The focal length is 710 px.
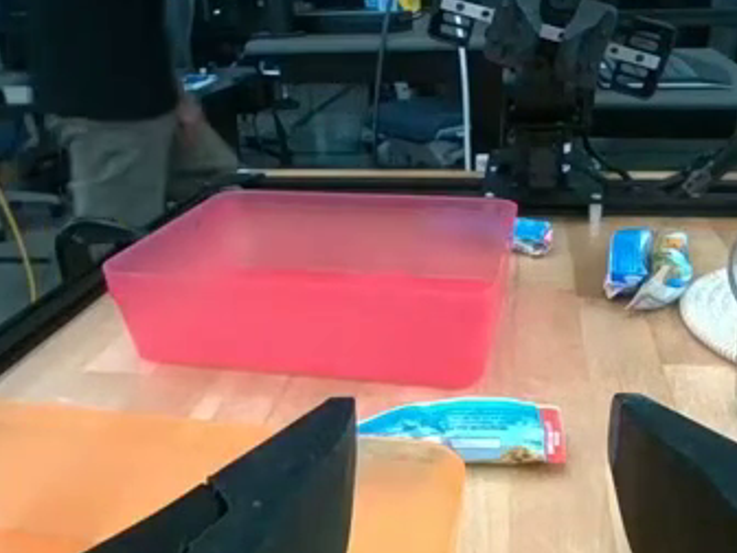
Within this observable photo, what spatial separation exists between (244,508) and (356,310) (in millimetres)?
363

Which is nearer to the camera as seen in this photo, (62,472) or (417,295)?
(62,472)

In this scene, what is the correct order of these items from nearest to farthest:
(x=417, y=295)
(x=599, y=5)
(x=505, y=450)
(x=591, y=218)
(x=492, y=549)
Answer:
1. (x=492, y=549)
2. (x=505, y=450)
3. (x=417, y=295)
4. (x=599, y=5)
5. (x=591, y=218)

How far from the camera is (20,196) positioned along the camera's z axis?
3348mm

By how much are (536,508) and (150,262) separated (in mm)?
321

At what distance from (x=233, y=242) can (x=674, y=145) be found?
2.236 ft

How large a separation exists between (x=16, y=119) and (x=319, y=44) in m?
1.53

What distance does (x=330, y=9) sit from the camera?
3.936 feet

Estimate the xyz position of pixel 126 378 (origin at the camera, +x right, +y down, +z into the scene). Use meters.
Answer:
(-0.157, 0.067, 0.471)

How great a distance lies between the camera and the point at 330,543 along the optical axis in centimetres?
8.5

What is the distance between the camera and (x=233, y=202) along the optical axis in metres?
0.62

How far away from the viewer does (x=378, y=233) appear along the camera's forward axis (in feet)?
1.99

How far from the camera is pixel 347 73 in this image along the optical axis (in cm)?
110.3

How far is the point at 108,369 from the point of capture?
484mm

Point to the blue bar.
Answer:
(459, 429)

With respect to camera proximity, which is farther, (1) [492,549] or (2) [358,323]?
(2) [358,323]

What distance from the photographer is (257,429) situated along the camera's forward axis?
28.9 cm

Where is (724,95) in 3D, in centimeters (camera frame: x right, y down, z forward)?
(52.0, -26.4, 100.6)
